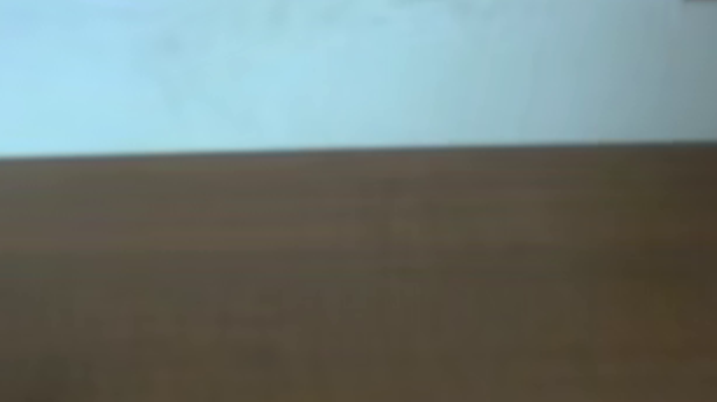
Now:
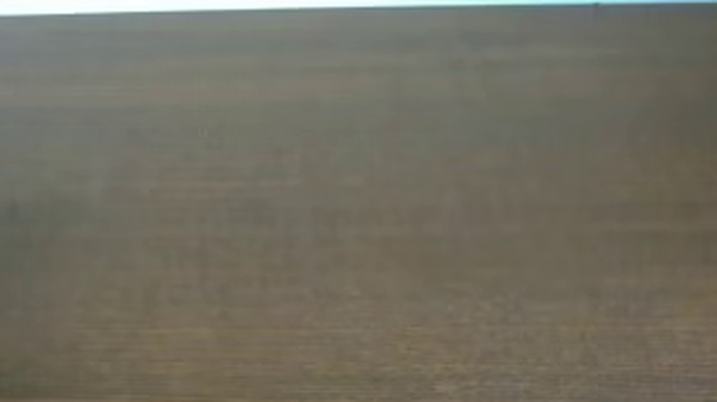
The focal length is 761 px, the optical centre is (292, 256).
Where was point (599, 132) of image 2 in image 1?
[554, 276]
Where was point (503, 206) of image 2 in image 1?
[469, 351]
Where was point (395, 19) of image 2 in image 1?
[378, 162]
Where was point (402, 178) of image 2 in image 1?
[383, 324]
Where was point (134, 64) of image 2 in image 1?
[148, 209]
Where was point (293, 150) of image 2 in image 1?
[288, 297]
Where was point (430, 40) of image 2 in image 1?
[409, 184]
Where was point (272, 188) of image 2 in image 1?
[270, 334]
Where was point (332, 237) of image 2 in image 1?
[322, 382]
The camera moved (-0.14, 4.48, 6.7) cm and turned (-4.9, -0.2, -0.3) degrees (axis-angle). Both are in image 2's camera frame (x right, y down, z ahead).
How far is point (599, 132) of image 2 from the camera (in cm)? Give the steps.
In image 1: (554, 276)
Lens distortion: small
Corrected for the turn = (554, 276) rotated by (4.9, 0.2, 0.3) degrees = (557, 212)
Parallax in y = 212 - 132 = 80 px
Pixels from centre = 212 - 256 = -44 px
Depth = (focal length * move down - pixels from centre * move ahead) / parallax = (761 * 4.48 - (-44) * 6.7) / 80 = (3409.28 - (-294.8)) / 80 = 3704.08 / 80 = 46.3 cm
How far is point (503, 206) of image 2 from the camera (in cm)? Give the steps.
In image 1: (469, 351)
Lens distortion: small
Corrected for the turn = (469, 351) rotated by (4.9, 0.2, 0.3) degrees = (470, 286)
Parallax in y = 286 - 206 = 80 px
Pixels from centre = 286 - 256 = 30 px
Depth = (focal length * move down - pixels from centre * move ahead) / parallax = (761 * 4.48 - 30 * 6.7) / 80 = (3409.28 - 201) / 80 = 3208.28 / 80 = 40.1 cm
